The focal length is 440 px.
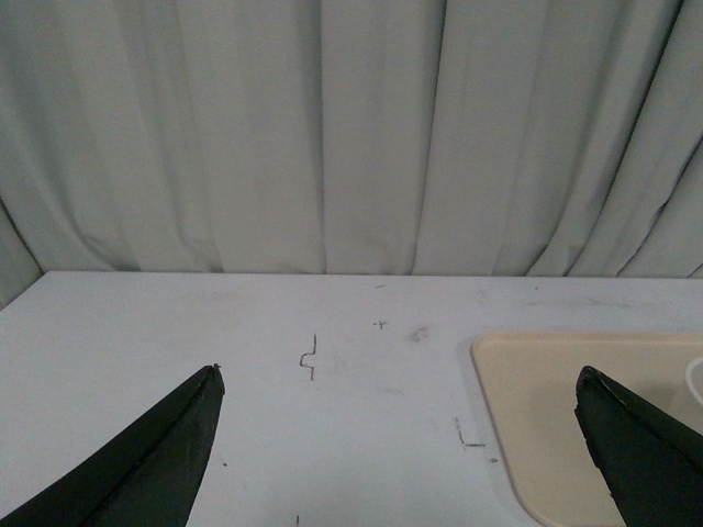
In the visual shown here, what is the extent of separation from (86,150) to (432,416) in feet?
1.576

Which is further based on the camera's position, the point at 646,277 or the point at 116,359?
the point at 646,277

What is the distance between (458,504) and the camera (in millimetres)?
332

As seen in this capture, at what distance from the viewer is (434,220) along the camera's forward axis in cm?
54.1

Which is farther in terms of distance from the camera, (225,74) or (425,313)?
(425,313)

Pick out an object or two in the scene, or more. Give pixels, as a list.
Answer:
- plate (548, 406)

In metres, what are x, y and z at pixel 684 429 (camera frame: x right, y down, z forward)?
(0.060, 0.029, 0.078)

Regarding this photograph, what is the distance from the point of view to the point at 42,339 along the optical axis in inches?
19.63

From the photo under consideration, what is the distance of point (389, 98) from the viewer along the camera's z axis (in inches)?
17.85

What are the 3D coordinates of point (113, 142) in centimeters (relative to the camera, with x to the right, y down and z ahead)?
(-26.6, -14.3, 48.8)

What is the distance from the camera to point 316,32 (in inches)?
16.90

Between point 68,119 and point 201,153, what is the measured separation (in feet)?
0.494

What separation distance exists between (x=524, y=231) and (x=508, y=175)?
0.297ft

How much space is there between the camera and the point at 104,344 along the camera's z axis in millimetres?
490

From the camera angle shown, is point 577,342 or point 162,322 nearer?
point 577,342

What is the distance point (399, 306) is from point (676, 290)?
0.379 m

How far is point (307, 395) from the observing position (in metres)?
0.425

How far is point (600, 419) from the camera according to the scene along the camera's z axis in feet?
0.299
